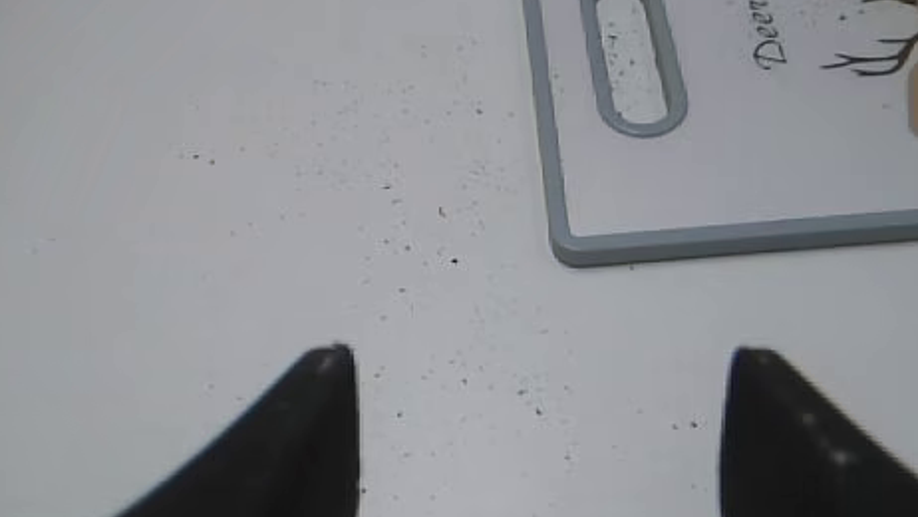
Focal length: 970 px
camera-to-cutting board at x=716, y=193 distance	40 cm
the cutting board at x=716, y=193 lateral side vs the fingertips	right
